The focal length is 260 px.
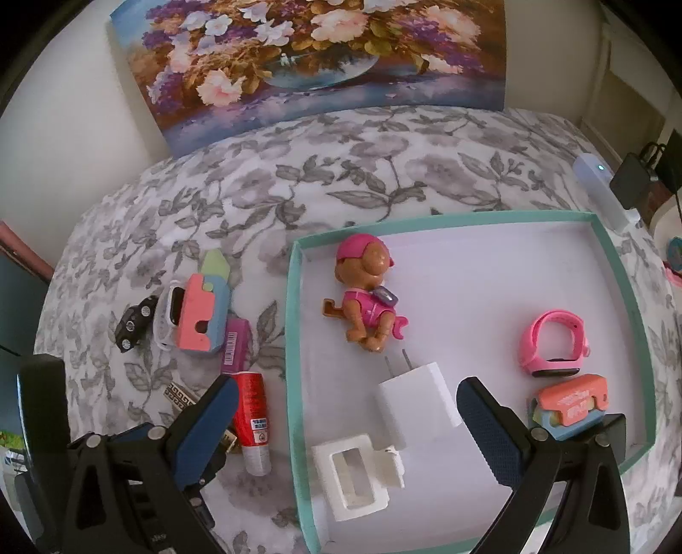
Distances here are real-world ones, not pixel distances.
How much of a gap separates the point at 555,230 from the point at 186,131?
1.807 ft

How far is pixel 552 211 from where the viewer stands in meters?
0.164

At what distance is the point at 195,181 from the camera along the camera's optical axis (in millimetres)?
312

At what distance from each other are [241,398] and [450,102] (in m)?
0.447

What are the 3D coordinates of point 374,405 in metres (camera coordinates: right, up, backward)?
(0.019, -0.069, -0.161)

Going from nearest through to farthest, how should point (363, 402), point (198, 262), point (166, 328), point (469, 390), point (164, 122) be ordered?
1. point (469, 390)
2. point (363, 402)
3. point (166, 328)
4. point (198, 262)
5. point (164, 122)

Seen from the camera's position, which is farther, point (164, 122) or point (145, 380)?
point (164, 122)

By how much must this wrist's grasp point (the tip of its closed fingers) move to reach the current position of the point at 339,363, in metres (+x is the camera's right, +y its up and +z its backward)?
(-0.005, -0.007, -0.047)

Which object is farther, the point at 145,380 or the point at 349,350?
the point at 145,380

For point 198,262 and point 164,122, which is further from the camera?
point 164,122

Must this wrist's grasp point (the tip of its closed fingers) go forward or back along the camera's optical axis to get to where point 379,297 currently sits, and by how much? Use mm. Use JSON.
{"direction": "forward", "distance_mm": 32}

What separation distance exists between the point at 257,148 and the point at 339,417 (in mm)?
348

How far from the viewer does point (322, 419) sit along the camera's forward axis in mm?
163

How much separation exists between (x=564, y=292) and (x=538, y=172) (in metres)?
0.160

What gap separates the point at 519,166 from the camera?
22.6cm

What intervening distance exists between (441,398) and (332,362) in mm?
78

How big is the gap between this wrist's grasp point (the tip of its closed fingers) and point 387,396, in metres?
0.029

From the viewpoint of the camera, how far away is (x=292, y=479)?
0.150 m

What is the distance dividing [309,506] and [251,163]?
1.201ft

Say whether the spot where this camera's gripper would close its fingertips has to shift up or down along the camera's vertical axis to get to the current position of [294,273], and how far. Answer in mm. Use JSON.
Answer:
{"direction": "up", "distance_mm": 55}

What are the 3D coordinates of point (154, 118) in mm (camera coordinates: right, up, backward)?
(-341, 325, -288)

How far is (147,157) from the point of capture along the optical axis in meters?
0.407

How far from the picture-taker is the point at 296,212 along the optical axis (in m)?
0.239

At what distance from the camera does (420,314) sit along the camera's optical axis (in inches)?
7.05

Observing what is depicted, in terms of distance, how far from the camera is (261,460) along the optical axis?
0.151m

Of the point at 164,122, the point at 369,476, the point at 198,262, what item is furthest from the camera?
the point at 164,122

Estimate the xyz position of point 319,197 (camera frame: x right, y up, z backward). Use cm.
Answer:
(-2.6, 10.0, -24.3)
